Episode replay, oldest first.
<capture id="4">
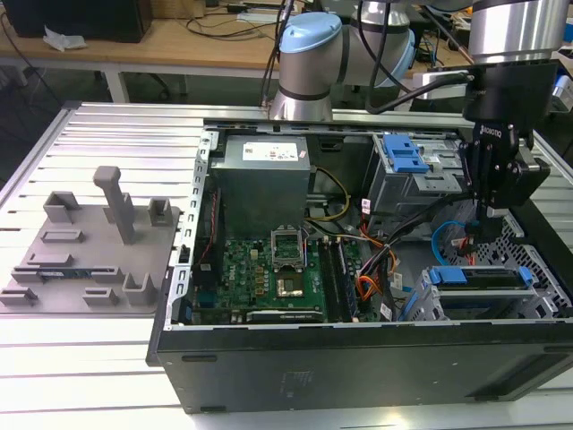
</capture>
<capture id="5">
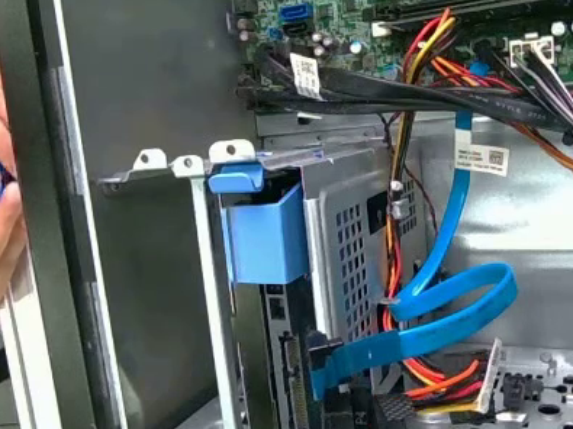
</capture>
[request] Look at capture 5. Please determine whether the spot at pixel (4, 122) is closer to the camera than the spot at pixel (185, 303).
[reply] no
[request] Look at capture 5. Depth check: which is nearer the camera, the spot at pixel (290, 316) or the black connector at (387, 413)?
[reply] The closer one is the black connector at (387, 413).
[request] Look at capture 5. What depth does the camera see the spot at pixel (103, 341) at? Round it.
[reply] Roughly 0.22 m.
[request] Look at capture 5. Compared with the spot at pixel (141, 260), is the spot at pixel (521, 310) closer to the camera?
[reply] no
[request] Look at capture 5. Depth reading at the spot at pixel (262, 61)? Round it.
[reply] The spot at pixel (262, 61) sits about 0.27 m away.
